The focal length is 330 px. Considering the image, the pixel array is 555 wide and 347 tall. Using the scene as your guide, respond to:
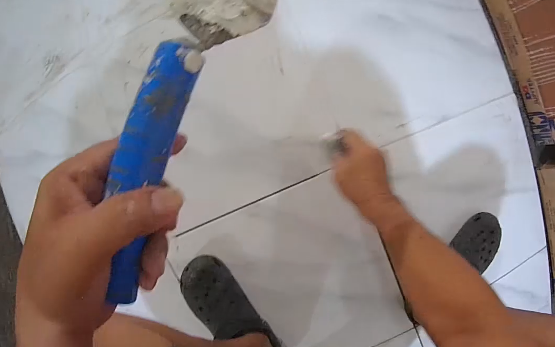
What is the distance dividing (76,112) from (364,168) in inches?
22.54

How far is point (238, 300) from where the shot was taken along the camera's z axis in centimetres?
57.9

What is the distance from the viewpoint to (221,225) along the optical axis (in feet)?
1.97

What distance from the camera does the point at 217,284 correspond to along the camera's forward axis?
1.825ft

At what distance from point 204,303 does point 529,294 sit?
2.543ft

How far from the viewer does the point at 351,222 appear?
1.975 feet

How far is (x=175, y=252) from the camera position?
60.1cm

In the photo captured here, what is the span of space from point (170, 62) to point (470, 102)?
0.58 meters

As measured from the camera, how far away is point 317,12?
21.30 inches

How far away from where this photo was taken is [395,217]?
0.37 m

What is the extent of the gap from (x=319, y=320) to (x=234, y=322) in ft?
0.57

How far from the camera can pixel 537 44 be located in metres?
0.46

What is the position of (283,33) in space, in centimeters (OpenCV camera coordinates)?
(0.4, -25.3, 55.3)

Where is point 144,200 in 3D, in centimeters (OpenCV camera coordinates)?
(-6.6, 1.3, 15.1)

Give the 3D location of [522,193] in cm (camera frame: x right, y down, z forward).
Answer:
(53.8, 4.4, 57.1)

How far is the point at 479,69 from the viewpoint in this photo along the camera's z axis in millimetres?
533
